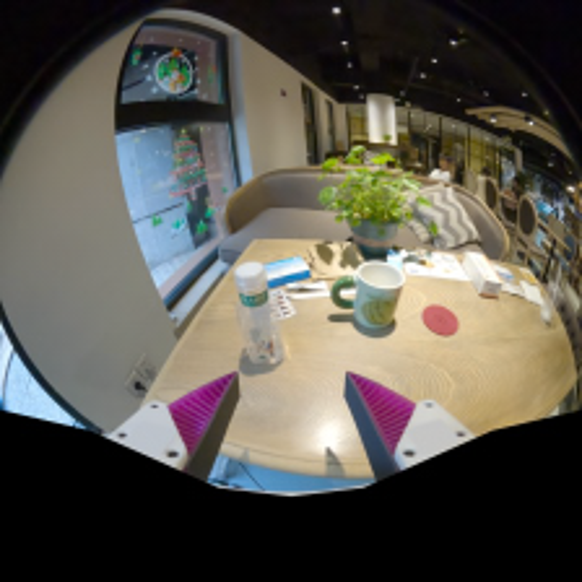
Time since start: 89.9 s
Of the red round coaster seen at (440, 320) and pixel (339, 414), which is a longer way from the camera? The red round coaster seen at (440, 320).
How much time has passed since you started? 89.9 s have passed since I started.
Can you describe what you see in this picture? My gripper is facing a wooden table in a café-like room, with a bottle, a mug, a red disc, a leafy plant and some papers on it, and a sofa behind.
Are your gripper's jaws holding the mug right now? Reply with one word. No
